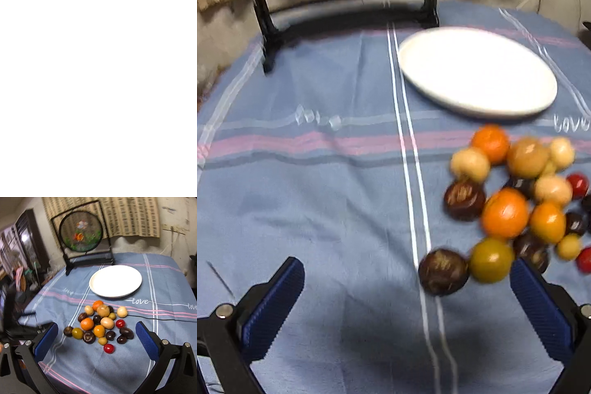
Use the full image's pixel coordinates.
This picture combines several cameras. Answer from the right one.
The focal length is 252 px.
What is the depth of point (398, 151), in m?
0.288
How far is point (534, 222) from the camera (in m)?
0.219
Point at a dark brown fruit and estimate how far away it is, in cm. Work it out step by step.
Pixel: (442, 270)
Opposite edges: (418, 276), (468, 267)
Size in pixels = sqrt((468 - 418)^2 + (276 - 267)^2) = 51 px
Physical size: about 4.2 cm
Depth = focal length * physical size / size in pixels = 252 * 4.2 / 51 = 20.8 cm
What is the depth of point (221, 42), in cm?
87.9
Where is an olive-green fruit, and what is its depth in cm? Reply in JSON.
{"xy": [491, 260], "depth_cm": 19.0}
